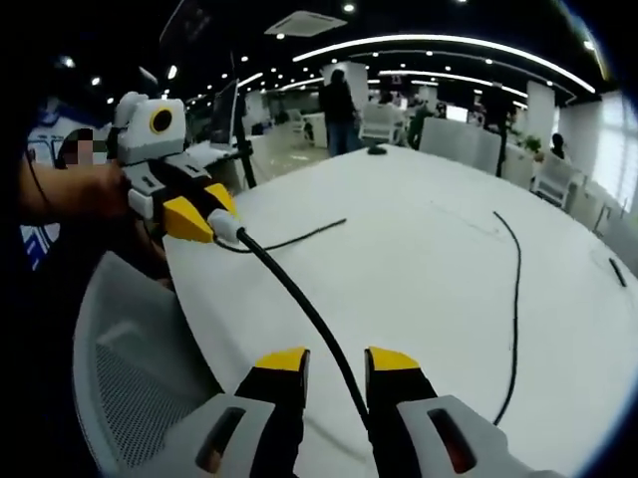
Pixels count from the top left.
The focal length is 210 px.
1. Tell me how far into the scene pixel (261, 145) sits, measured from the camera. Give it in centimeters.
195.1 centimeters
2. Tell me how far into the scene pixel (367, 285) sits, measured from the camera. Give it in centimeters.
32.2 centimeters
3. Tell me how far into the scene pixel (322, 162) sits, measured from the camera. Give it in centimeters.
84.1 centimeters
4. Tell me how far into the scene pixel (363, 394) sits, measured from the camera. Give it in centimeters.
19.1 centimeters
